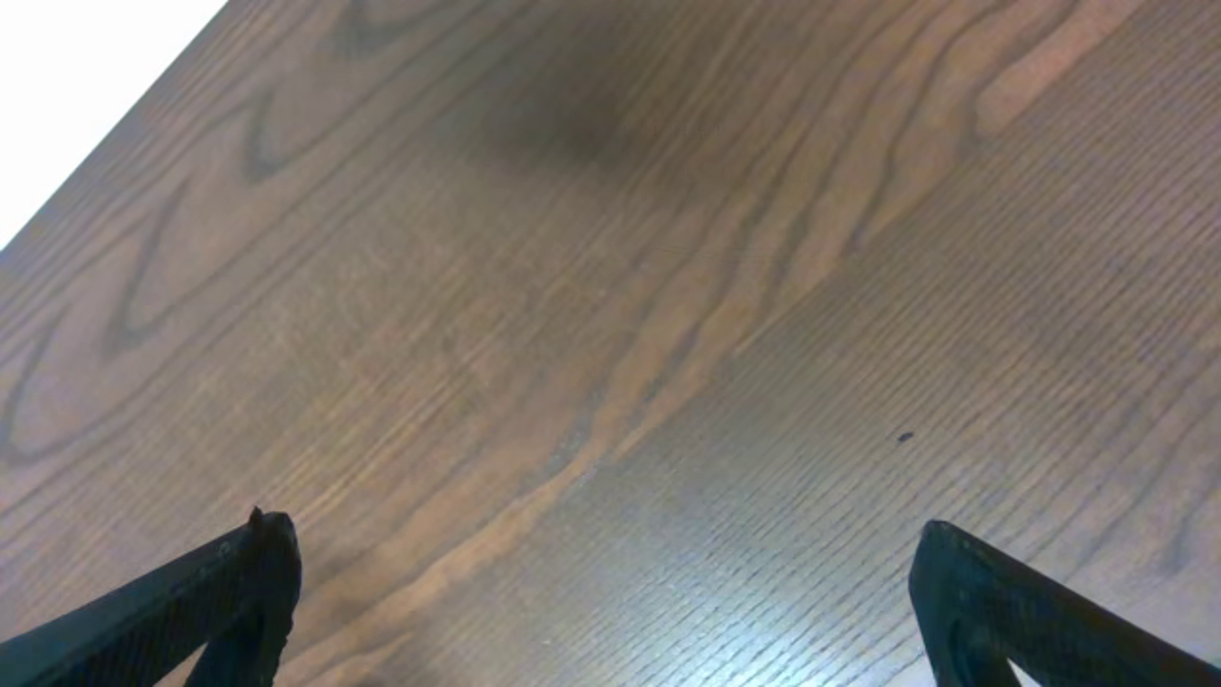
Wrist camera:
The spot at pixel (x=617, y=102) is 0.0 cm above the tabletop.
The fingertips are 20.1 cm off the tabletop.
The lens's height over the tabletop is 29.5 cm.
